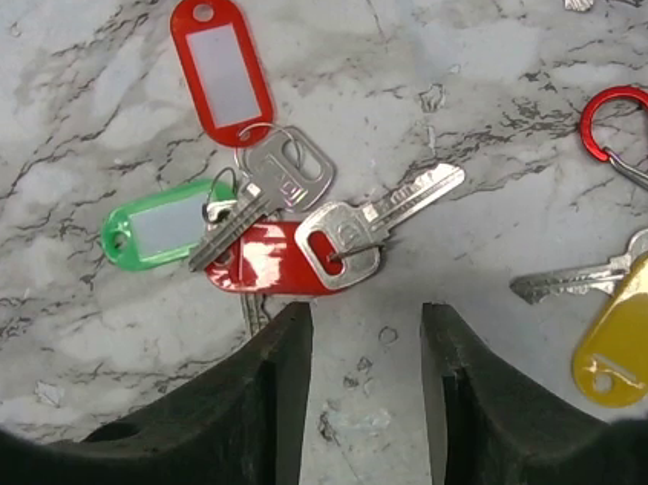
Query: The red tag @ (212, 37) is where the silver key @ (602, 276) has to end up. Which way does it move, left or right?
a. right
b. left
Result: b
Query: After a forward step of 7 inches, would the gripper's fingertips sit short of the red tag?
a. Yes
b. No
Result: b
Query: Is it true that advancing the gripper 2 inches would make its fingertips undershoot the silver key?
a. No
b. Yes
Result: a
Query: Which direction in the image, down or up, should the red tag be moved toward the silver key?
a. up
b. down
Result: b
